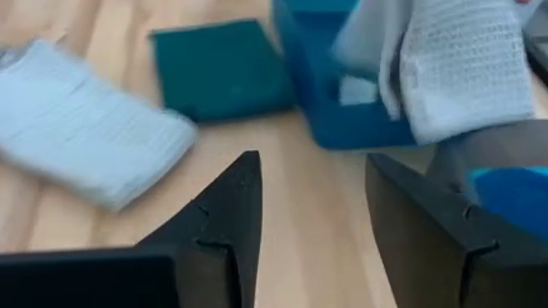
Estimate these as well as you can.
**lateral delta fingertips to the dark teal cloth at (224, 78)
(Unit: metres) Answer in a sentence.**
Compared with the fingertips, the dark teal cloth at (224, 78) sits off to the side by 0.066 m left.

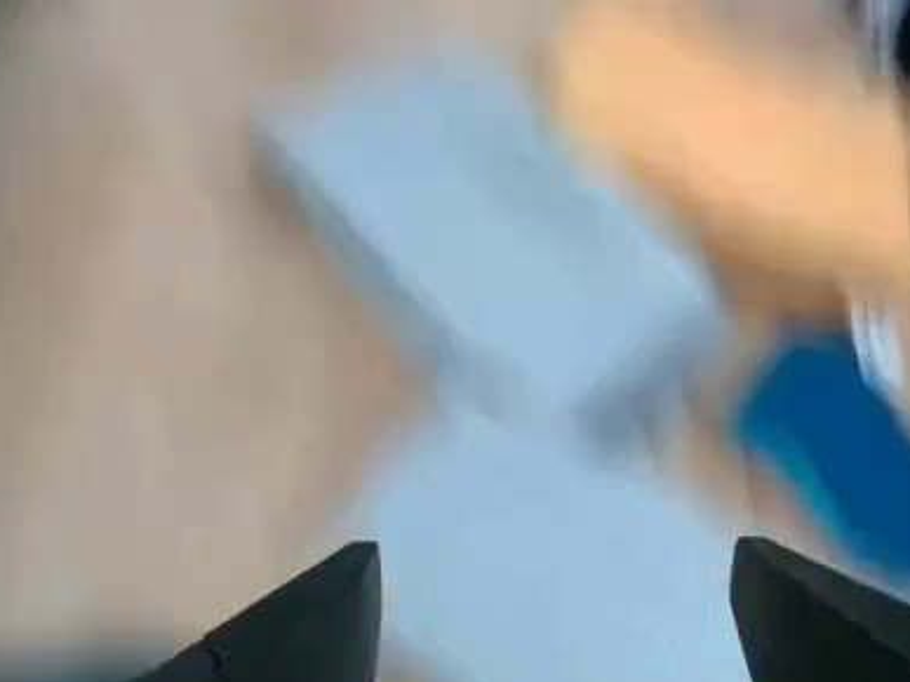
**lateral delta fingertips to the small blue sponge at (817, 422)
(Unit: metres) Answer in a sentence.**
Compared with the fingertips, the small blue sponge at (817, 422) sits off to the side by 0.133 m right.

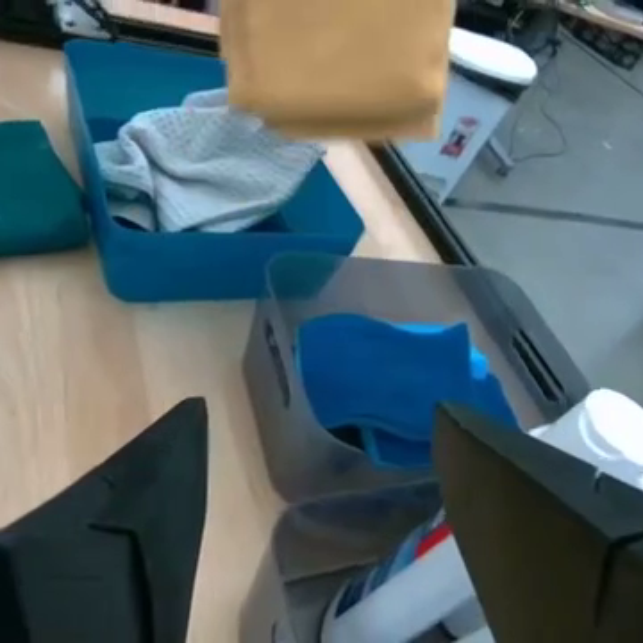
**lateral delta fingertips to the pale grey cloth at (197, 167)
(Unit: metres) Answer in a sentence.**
Compared with the fingertips, the pale grey cloth at (197, 167) sits off to the side by 0.068 m left.

